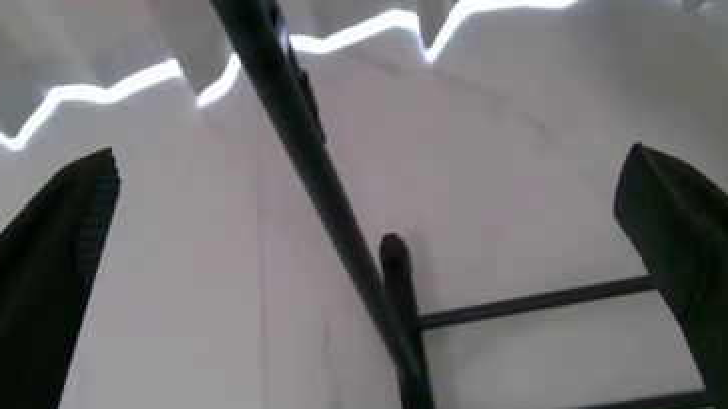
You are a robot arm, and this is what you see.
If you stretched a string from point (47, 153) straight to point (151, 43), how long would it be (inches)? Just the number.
11.0
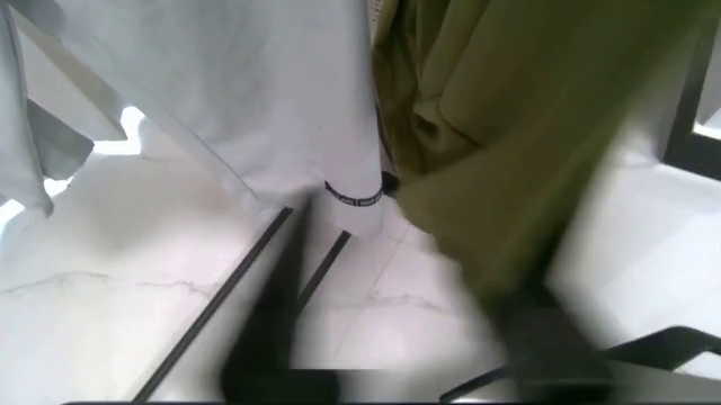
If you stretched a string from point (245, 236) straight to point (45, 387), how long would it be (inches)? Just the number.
17.0
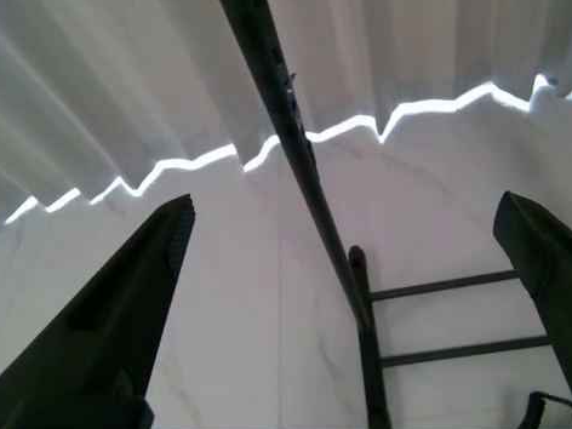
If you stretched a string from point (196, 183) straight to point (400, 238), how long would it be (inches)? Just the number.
25.8
